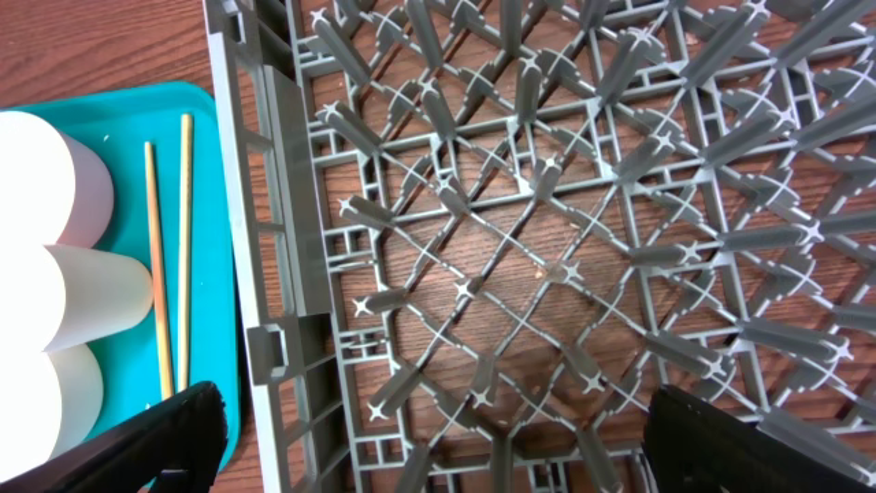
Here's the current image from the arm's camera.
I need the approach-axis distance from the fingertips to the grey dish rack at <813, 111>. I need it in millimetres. 202mm forward.
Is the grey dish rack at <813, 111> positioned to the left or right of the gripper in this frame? Should be right.
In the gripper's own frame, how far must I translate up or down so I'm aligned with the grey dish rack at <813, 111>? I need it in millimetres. You'd move 34mm up.
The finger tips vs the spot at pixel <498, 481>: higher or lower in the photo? In the photo, the finger tips appear higher than the spot at pixel <498, 481>.
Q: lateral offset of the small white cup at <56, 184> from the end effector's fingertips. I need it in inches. 10.7in to the left, more or less.
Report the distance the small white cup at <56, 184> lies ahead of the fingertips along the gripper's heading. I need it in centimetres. Estimated 23.0cm.
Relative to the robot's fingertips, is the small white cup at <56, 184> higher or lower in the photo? The small white cup at <56, 184> is higher in the photo.
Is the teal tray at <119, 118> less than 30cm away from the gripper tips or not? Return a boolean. False
